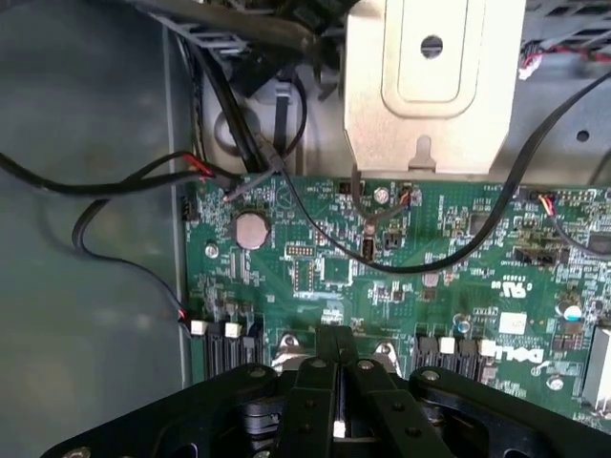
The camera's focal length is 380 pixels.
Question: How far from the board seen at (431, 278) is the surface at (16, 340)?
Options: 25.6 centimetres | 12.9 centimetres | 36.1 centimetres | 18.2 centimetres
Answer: 18.2 centimetres

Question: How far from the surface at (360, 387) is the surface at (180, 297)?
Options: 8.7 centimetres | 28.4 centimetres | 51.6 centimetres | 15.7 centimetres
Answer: 15.7 centimetres

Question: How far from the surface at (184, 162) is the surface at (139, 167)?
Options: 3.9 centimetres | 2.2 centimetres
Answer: 3.9 centimetres

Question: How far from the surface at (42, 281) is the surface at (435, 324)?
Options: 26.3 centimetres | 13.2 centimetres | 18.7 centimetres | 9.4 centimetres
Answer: 18.7 centimetres

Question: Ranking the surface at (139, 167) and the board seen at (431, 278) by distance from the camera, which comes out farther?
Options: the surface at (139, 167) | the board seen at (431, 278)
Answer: the board seen at (431, 278)

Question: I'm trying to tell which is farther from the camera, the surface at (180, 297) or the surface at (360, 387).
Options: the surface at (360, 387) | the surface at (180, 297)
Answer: the surface at (180, 297)

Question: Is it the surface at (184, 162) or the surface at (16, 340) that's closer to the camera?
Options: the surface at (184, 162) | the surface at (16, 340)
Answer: the surface at (16, 340)

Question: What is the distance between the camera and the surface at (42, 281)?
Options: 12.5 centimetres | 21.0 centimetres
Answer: 12.5 centimetres

